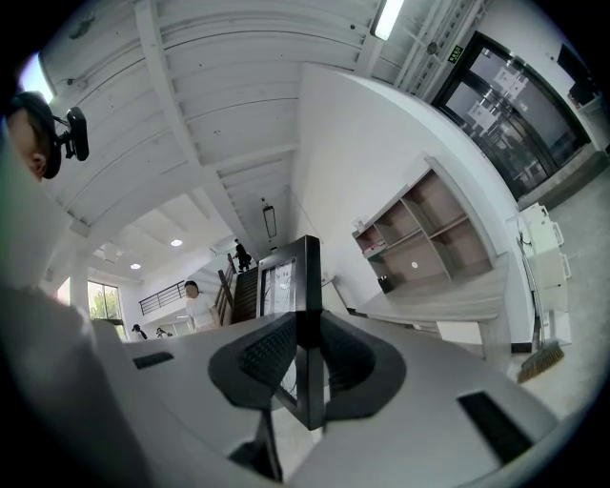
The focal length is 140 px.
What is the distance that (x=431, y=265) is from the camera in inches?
30.94

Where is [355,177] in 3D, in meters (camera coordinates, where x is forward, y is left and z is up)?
(1.134, -0.403, 0.554)

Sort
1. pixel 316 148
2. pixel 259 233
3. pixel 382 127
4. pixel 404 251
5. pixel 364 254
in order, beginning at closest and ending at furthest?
pixel 382 127 → pixel 404 251 → pixel 364 254 → pixel 316 148 → pixel 259 233

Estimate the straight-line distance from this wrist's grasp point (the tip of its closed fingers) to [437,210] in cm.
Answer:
93.6

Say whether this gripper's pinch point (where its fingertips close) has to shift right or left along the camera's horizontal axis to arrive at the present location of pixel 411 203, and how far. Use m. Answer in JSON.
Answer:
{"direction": "right", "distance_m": 0.603}

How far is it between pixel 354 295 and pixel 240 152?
248.2cm

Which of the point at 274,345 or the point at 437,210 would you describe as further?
the point at 437,210

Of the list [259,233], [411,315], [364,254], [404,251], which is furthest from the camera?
[259,233]

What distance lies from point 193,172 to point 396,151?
6.323 ft

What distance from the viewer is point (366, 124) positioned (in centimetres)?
78.6

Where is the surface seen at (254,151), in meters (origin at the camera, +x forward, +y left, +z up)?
(1.500, 0.632, 1.099)

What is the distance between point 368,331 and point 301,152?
2.07 metres

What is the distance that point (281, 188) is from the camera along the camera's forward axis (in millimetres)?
2614

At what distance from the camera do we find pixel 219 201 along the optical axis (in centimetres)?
186.6

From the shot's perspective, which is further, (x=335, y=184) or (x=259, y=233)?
(x=259, y=233)

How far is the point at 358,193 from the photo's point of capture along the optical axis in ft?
3.87

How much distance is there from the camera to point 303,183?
2.08 meters

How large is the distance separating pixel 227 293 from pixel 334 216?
450.9cm

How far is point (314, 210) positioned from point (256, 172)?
1064mm

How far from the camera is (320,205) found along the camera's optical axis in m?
1.89

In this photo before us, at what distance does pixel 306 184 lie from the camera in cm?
200.7

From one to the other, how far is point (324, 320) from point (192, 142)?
1.98 meters

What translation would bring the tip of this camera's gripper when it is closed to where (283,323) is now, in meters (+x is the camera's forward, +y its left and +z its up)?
(-0.020, 0.009, 0.000)

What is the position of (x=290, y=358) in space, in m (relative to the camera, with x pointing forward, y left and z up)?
(0.092, 0.013, -0.089)

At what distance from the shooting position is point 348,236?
1.60 meters

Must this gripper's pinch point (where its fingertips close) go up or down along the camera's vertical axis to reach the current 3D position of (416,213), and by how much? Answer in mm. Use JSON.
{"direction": "up", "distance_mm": 220}

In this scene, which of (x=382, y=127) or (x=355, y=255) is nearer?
(x=382, y=127)
